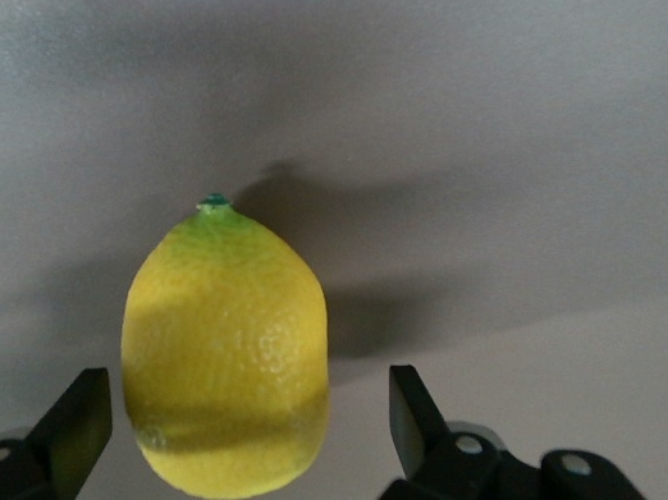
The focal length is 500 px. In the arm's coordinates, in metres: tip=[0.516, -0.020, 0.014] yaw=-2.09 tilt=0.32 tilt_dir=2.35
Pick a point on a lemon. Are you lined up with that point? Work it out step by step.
Lemon: pixel (227, 347)
Where the gripper would land: (250, 375)
Gap right in the picture: about -0.002 m
Gap up in the picture: about 0.033 m
Picture right, in the arm's axes = (cos(yaw), sin(yaw)) = (cos(-2.09), sin(-2.09)) = (-0.496, -0.868)
Picture up, in the arm's axes = (-sin(yaw), cos(yaw)) = (0.868, -0.496)
Move = gap right * picture right + gap up * picture up = -0.002 * (-0.496, -0.868) + 0.033 * (0.868, -0.496) = (0.030, -0.015) m
New position = tip + move = (0.516, -0.020) + (0.030, -0.015) = (0.546, -0.035) m
Length of the move = sqrt(0.030^2 + (-0.015)^2) = 0.034 m
Lined up (within 0.02 m)? 0.034 >= 0.02, so no
